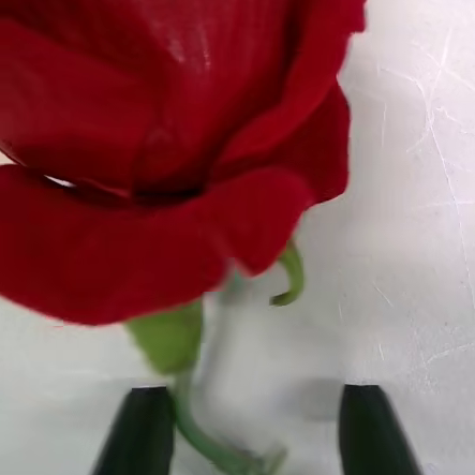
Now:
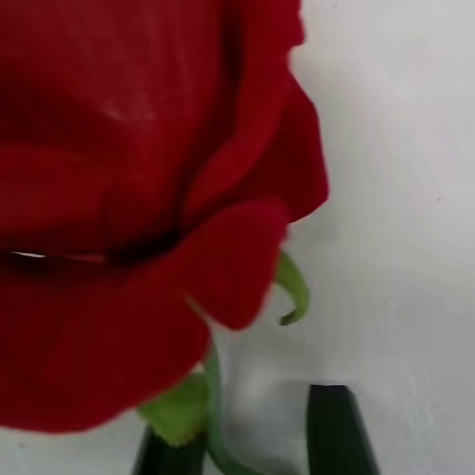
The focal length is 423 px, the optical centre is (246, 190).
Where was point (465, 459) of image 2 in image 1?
out of view
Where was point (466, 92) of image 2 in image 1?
out of view
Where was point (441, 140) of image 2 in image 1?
out of view
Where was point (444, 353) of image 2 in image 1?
out of view
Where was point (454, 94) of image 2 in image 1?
out of view
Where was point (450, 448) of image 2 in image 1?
out of view
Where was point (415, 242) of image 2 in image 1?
out of view
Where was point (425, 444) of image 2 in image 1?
out of view
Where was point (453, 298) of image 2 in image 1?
out of view
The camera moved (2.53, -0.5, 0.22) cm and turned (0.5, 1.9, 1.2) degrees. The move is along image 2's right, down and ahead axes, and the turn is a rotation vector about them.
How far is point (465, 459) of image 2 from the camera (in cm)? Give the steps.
Match in image 1: out of view, so can't triangulate
Depth ≈ 10.6 cm
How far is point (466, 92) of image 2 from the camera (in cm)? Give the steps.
Match in image 1: out of view, so can't triangulate
Depth ≈ 9.9 cm
